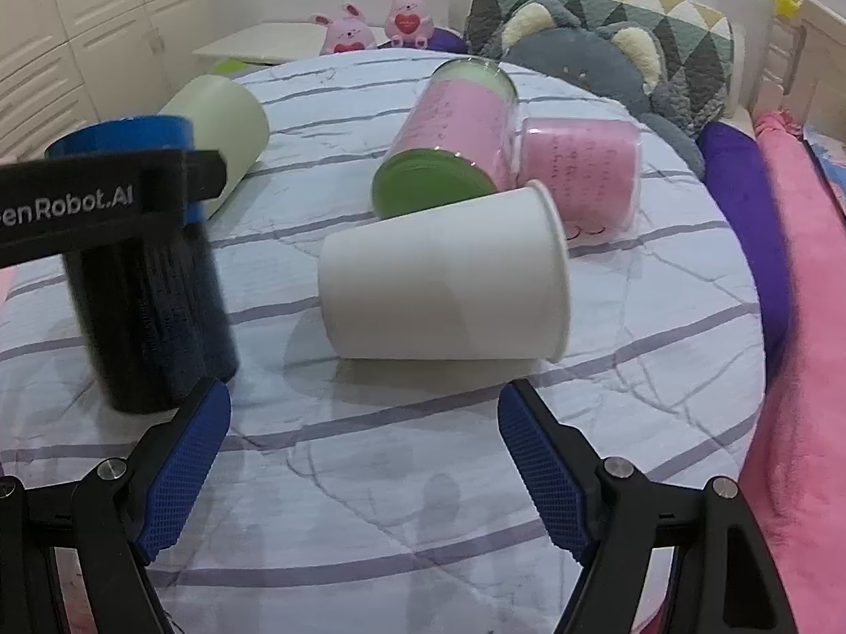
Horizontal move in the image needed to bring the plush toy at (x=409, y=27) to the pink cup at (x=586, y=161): right.
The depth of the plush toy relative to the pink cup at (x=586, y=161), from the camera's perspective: farther.
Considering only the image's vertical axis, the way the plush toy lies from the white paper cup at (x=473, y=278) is up.
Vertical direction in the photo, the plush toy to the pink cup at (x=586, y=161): down.
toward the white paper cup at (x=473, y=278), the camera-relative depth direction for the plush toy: closer
